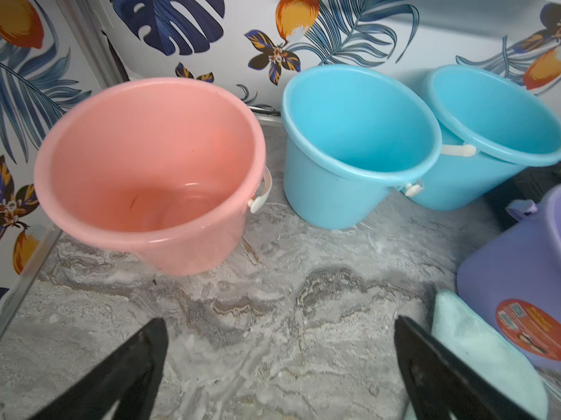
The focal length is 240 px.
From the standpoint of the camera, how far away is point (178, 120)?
0.317 m

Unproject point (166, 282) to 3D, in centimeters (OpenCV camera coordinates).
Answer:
(-15.1, 8.9, 31.8)

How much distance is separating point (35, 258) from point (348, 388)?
1.489 feet

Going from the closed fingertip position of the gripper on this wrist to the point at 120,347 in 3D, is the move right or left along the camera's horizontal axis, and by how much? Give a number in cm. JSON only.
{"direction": "left", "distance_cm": 5.4}

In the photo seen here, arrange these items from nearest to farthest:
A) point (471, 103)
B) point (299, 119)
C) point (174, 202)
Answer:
point (299, 119) → point (174, 202) → point (471, 103)

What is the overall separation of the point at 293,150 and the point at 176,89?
0.161 meters

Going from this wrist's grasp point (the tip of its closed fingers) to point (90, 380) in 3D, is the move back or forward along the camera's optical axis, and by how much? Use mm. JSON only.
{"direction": "back", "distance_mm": 29}

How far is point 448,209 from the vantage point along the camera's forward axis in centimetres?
42.9

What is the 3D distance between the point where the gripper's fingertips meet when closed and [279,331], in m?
0.225

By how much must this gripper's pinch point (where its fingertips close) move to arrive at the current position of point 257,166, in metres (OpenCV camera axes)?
(-0.024, -0.086, 0.132)

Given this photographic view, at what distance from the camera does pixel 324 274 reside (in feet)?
1.108

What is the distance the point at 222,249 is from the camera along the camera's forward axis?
28.5cm

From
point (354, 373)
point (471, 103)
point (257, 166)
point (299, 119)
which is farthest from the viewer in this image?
point (471, 103)

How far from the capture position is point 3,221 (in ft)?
1.079

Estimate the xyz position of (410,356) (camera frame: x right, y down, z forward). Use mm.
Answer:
(47, 49, 86)

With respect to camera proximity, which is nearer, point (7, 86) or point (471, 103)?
point (7, 86)

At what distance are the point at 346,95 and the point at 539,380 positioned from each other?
0.441m

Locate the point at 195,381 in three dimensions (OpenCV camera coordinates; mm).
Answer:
(-96, 181, 276)

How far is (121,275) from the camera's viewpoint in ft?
1.050

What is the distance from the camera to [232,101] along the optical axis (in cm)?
28.2

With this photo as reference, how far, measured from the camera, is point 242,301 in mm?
311

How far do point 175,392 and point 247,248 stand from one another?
0.171 meters

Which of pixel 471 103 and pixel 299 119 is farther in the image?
pixel 471 103

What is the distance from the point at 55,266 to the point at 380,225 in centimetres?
47.5

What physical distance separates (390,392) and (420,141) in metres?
0.300

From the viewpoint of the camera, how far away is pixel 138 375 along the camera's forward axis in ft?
0.271
